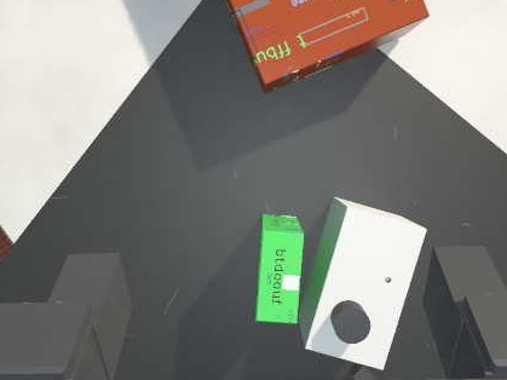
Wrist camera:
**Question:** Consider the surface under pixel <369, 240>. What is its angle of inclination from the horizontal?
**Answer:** 0°

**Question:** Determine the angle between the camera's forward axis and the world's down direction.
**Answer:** 5°

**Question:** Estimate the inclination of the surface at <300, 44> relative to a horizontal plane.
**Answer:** 0°

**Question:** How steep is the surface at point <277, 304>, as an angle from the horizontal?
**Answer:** 0°

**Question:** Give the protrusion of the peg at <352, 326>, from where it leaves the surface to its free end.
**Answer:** 16 mm

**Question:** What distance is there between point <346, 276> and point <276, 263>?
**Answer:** 47 mm

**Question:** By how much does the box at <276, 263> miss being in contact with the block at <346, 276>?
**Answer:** 11 mm

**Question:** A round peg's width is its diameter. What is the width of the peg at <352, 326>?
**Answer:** 22 mm

